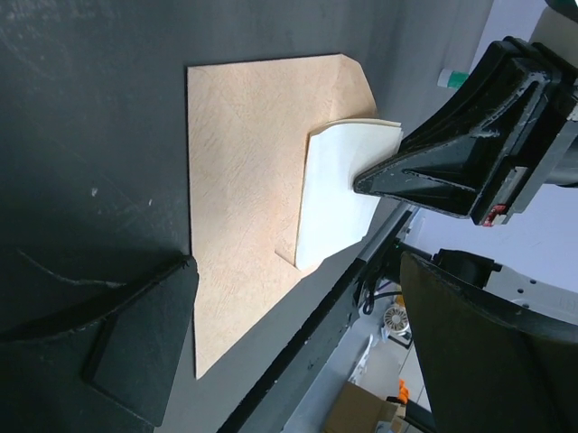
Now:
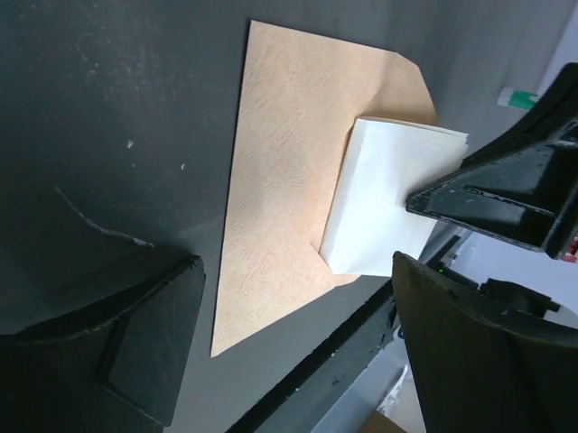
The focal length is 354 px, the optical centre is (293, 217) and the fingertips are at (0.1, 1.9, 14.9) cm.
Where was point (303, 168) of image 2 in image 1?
[261, 189]
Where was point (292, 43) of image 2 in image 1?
[233, 77]
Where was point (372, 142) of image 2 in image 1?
[322, 146]
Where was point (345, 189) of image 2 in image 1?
[302, 196]
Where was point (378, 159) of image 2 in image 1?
[328, 159]
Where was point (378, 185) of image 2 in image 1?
[331, 182]
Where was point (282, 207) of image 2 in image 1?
[245, 230]
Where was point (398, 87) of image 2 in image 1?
[344, 86]
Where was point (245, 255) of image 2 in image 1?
[215, 283]
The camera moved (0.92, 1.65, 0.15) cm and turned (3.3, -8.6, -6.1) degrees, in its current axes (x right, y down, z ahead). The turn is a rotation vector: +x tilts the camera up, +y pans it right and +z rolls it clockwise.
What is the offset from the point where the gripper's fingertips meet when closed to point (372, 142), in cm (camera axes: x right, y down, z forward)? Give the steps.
Match in image 1: (322, 146)
Lens distortion: small
With the camera's turn undone = (322, 146) rotated by (-3.3, 8.6, 6.1) degrees = (382, 172)
Parallax in y = 172 - 142 = 30 px
Pixels from centre = 172 - 217 = -45 px
Depth = (focal length · move down - pixels from centre · move ahead) / parallax = (354 · 1.65 - (-45) · 0.15) / 30 = (584.1 - (-6.75)) / 30 = 590.85 / 30 = 19.7 cm
Right of the camera = (x - centre x) · depth / focal length = (372 - 293) · 19.7 / 354 = 4.4 cm
Down from the camera = (y - centre y) · depth / focal length = (142 - 217) · 19.7 / 354 = -4.2 cm
From the fingertips = (right, down, depth) - fingertips = (4.4, -4.2, 19.7) - (0.1, 1.9, 14.9) = (4.3, -6.1, 4.8) cm
If I closed now, would that point be between the fingertips? no
